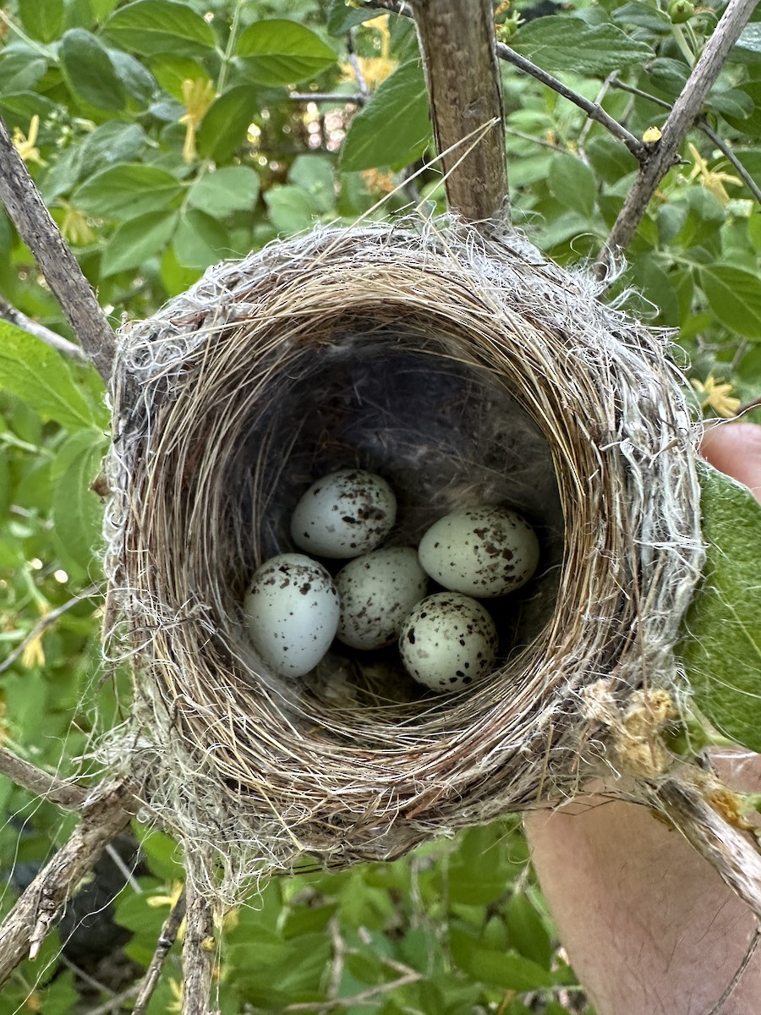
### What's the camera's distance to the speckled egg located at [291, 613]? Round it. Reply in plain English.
Maybe 0.16 metres.

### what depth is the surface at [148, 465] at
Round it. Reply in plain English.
The surface at [148, 465] sits about 0.14 metres away.

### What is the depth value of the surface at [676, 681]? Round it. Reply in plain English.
Estimated at 0.12 metres.

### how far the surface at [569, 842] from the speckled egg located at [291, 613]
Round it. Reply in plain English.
0.05 metres or so.

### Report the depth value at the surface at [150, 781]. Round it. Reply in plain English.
Roughly 0.14 metres from the viewpoint.

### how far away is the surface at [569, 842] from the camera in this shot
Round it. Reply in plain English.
0.15 metres.

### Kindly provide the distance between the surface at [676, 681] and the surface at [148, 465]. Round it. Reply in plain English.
Around 0.07 metres, point to point.

